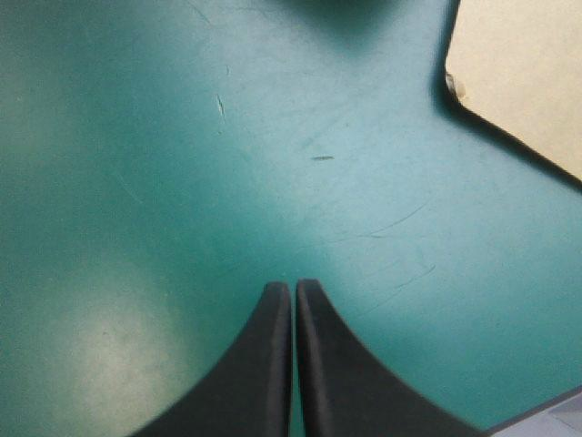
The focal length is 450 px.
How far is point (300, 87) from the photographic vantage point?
8.03 inches

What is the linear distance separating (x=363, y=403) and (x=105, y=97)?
0.604 feet

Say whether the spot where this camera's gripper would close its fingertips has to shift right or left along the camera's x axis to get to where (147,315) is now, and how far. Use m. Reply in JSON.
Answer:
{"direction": "left", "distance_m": 0.062}

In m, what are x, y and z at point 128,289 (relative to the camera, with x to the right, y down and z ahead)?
(-0.069, 0.040, 0.196)

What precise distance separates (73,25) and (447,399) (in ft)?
0.763

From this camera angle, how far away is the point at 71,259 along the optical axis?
198 mm

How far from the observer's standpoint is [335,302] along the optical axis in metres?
0.192

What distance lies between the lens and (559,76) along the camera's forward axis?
0.199 metres

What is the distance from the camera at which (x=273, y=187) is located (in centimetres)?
19.9

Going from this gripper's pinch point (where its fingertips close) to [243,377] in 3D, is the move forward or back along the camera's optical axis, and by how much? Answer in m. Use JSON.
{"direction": "back", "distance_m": 0.046}

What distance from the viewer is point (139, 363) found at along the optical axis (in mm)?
192

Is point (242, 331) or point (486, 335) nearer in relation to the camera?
point (242, 331)

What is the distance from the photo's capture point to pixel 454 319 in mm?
190

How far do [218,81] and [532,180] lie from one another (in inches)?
5.70

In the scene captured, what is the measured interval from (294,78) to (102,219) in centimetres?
10.6

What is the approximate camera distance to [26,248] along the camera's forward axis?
19.9 cm

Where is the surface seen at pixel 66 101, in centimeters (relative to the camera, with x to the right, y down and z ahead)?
(-10.0, -4.3, 20.6)

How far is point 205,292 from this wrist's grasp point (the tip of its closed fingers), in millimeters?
84

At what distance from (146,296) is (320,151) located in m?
0.099

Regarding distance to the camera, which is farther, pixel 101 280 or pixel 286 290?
pixel 101 280

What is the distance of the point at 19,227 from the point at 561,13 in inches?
10.17

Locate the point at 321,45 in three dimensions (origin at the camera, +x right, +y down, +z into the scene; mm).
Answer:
(16, -69, 206)

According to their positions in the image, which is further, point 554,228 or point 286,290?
point 554,228

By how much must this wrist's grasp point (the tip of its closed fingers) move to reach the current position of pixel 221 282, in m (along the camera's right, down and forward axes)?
(-0.030, 0.006, 0.075)

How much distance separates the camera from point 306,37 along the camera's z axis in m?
0.207
